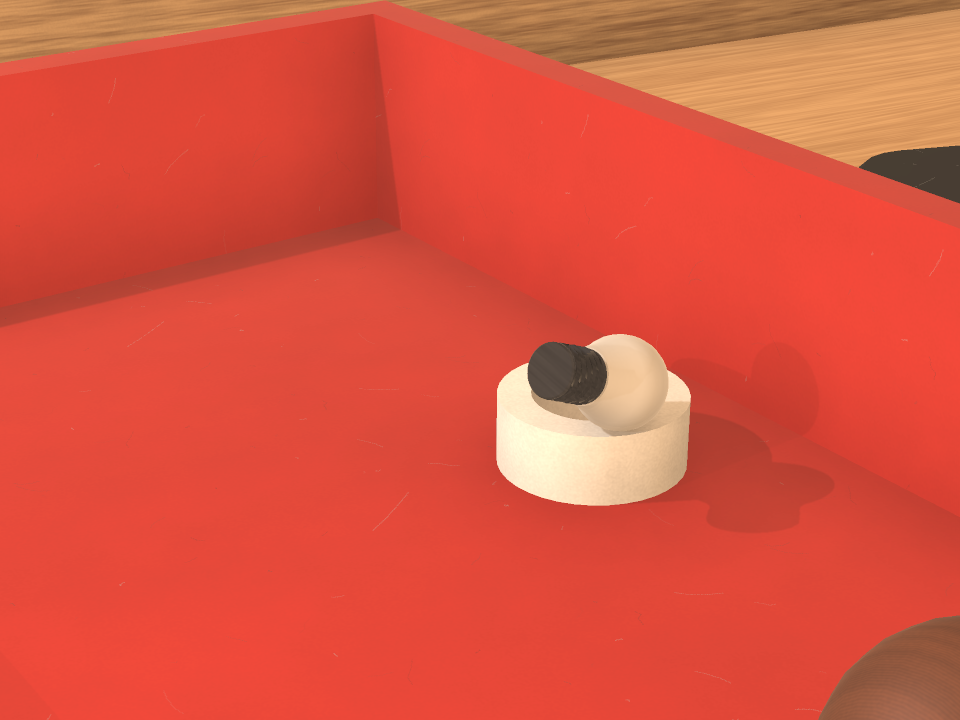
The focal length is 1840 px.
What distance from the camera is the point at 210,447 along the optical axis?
484 millimetres

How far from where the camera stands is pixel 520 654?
39.6cm

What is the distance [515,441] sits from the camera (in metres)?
0.460

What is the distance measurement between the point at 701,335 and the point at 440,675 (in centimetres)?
16.2

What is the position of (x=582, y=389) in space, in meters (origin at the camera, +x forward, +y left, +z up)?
(0.426, -0.024, -0.007)

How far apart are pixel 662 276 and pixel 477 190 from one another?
0.089 meters

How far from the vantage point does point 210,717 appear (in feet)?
1.229

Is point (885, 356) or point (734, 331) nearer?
point (885, 356)

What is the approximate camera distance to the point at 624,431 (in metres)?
0.451

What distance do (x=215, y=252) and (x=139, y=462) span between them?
0.146m

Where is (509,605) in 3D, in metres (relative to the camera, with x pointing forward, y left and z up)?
(0.414, -0.007, -0.055)

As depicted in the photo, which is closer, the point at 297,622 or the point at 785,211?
the point at 297,622

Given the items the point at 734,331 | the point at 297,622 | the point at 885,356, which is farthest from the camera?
the point at 734,331

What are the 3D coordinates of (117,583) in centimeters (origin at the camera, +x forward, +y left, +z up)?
(42.2, 8.3, -5.1)

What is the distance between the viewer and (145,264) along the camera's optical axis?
23.39 inches

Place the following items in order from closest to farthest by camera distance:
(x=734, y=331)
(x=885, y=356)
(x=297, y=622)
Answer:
(x=297, y=622) → (x=885, y=356) → (x=734, y=331)

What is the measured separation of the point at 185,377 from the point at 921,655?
0.275 meters

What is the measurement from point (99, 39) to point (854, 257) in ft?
1.232

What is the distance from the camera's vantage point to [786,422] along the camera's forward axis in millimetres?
495

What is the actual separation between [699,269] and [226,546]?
15.6cm

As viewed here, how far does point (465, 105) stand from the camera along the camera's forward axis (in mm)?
582

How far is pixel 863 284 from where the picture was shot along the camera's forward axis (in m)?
0.459
